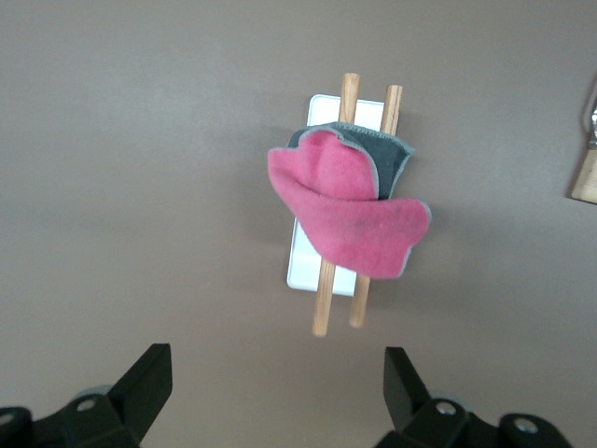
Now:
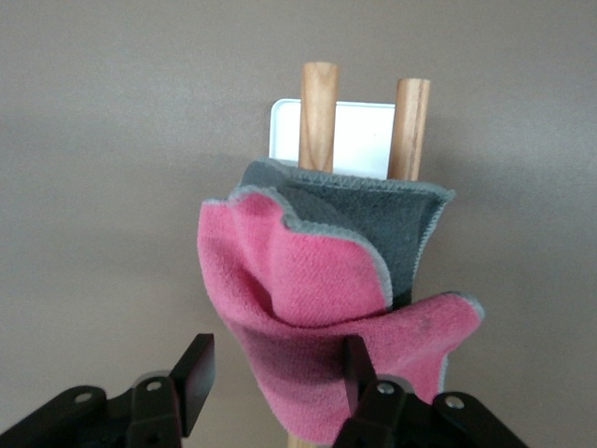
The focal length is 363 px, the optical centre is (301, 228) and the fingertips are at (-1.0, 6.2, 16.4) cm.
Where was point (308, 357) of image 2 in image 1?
[336, 215]
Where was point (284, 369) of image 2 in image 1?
[324, 219]
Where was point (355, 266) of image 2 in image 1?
[362, 170]
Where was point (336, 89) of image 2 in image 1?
[358, 86]
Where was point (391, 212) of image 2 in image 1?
[380, 147]
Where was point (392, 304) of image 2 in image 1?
[378, 198]
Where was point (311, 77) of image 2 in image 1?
[348, 80]
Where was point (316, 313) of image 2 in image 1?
[342, 191]
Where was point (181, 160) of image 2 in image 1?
[248, 128]
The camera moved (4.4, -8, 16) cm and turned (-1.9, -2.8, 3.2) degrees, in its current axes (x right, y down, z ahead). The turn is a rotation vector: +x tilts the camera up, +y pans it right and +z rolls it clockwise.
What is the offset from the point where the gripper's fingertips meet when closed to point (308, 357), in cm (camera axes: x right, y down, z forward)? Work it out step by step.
In image 1: (336, 215)
Lens distortion: small
With the camera's turn undone = (336, 215) rotated by (1.9, 2.8, -3.2) degrees = (353, 200)
Disparity in y = 200 - 357 = -157 px
Pixels from centre = 200 - 228 = -28 px
Depth = (focal length * move down - pixels from centre * move ahead) / disparity = (363 * (-8) - (-28) * 16) / (-157) = (-2904 - (-448)) / (-157) = -2456 / (-157) = 15.6 cm
Right of the camera = (x - centre x) * depth / focal length = (308 - 301) * 15.6 / 363 = 0.3 cm
Down from the camera = (y - centre y) * depth / focal length = (357 - 228) * 15.6 / 363 = 5.5 cm
Offset = (right, down, depth) - fingertips = (0.3, 5.5, 15.6) - (-1.0, 6.2, 16.4) = (1.3, -0.7, -0.8) cm
Between the fingers? yes
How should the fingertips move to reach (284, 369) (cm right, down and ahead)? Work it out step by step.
In image 1: (324, 219)
Lens distortion: small
With the camera's turn undone = (324, 219) rotated by (1.9, 2.8, -3.2) degrees = (341, 205)
Disparity in y = 205 - 369 = -164 px
Pixels from centre = 205 - 228 = -23 px
Depth = (focal length * move down - pixels from centre * move ahead) / disparity = (363 * (-8) - (-23) * 16) / (-164) = (-2904 - (-368)) / (-164) = -2536 / (-164) = 15.5 cm
Right of the camera = (x - centre x) * depth / focal length = (284 - 301) * 15.5 / 363 = -0.7 cm
Down from the camera = (y - centre y) * depth / focal length = (369 - 228) * 15.5 / 363 = 6.0 cm
Offset = (right, down, depth) - fingertips = (-0.7, 6.0, 15.5) - (-1.0, 6.2, 16.4) = (0.3, -0.2, -0.9) cm
Between the fingers? yes
